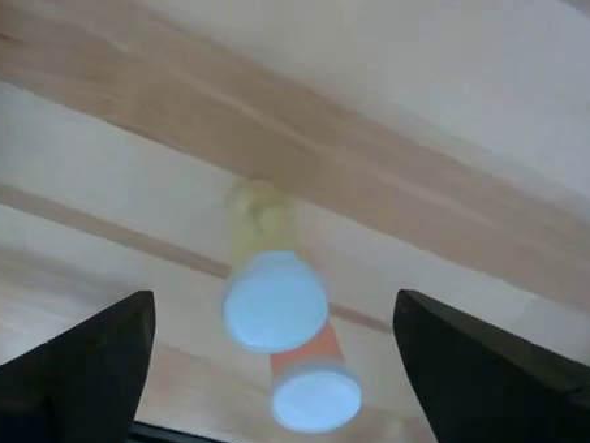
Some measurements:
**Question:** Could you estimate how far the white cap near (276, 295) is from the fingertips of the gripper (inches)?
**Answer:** approx. 0.2 in

